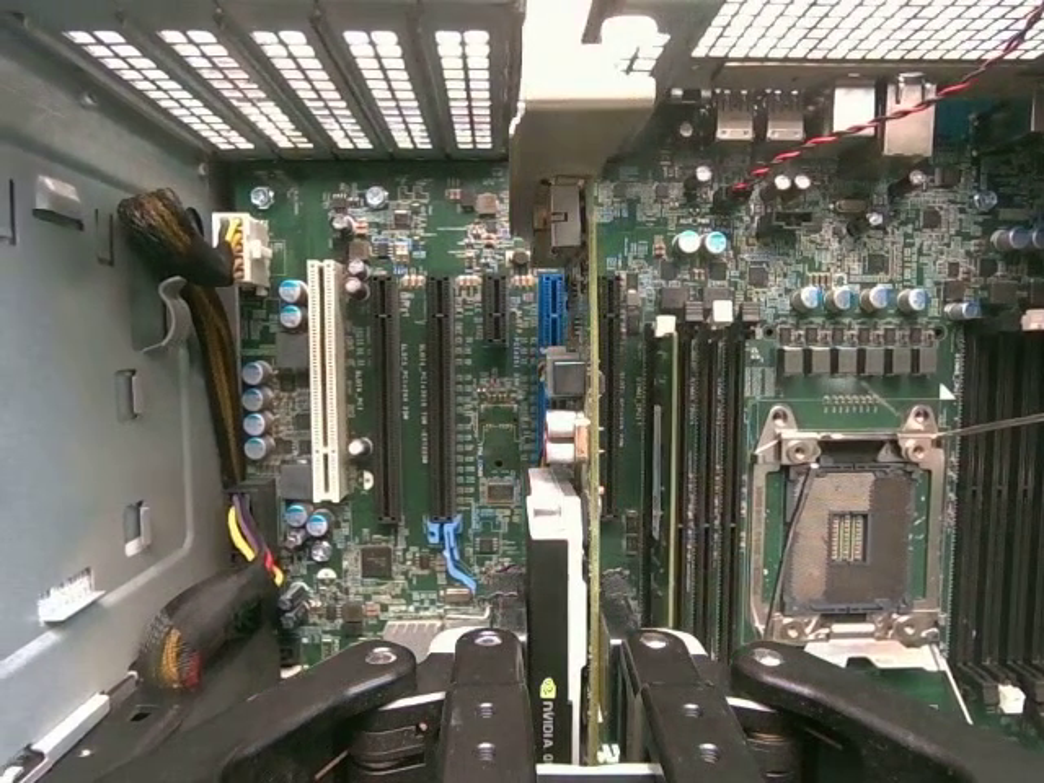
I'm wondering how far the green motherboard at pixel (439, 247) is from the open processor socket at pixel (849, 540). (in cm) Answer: About 19.2 cm apart.
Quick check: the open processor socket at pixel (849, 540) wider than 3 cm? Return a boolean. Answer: True
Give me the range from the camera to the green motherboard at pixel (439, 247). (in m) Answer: It's roughly 0.236 m from the lens.
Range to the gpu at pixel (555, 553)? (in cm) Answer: I'd say 12.3 cm.
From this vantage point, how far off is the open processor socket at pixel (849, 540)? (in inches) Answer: I'd estimate 9.7 in.
